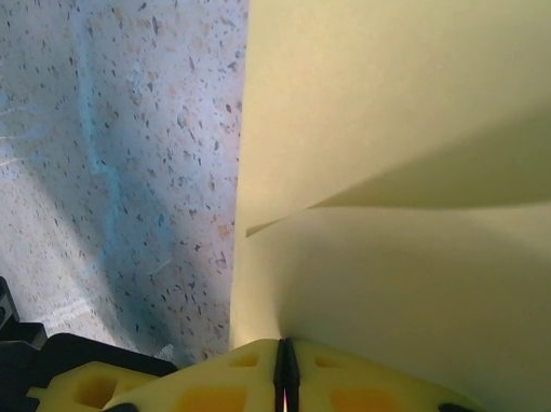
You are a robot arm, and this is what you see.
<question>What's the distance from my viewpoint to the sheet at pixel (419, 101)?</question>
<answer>5.6 centimeters</answer>
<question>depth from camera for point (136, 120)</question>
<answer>11.4 centimeters</answer>
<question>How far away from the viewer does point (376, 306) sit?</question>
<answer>7.2 centimeters</answer>
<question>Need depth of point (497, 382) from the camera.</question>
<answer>6.0 centimeters</answer>
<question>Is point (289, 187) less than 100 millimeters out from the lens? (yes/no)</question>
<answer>yes</answer>
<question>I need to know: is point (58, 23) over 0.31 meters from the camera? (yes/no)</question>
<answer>no</answer>
